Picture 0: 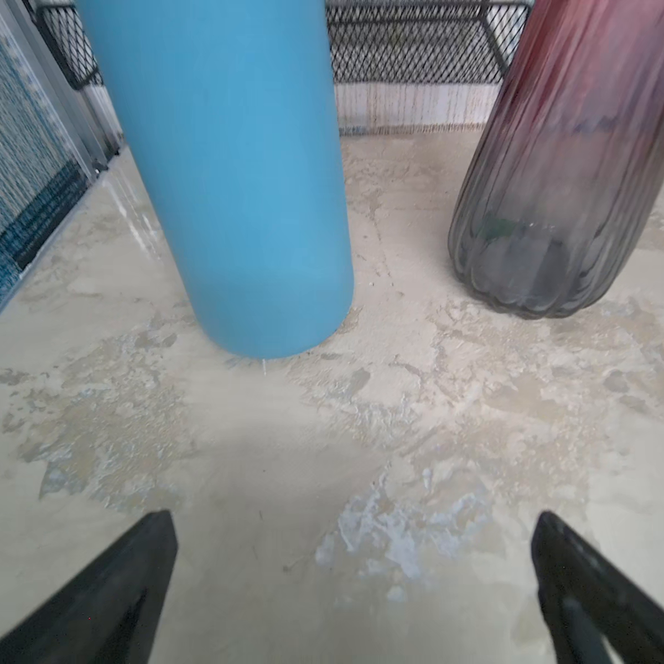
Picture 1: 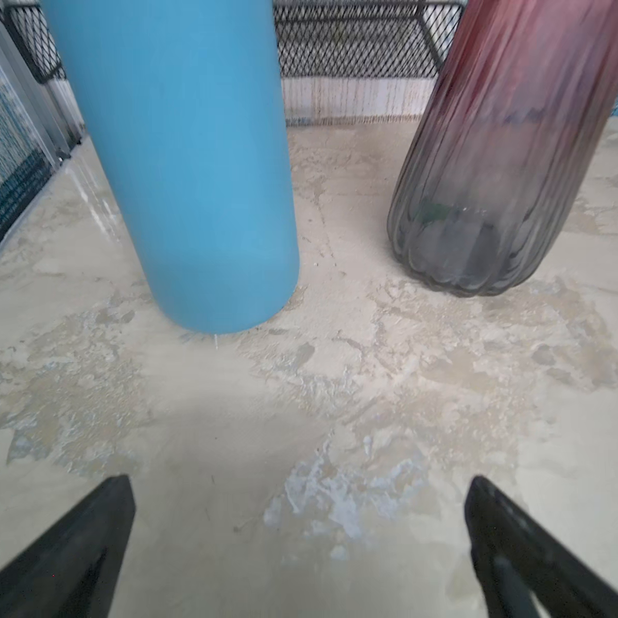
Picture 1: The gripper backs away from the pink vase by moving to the left.
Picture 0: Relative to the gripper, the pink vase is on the right.
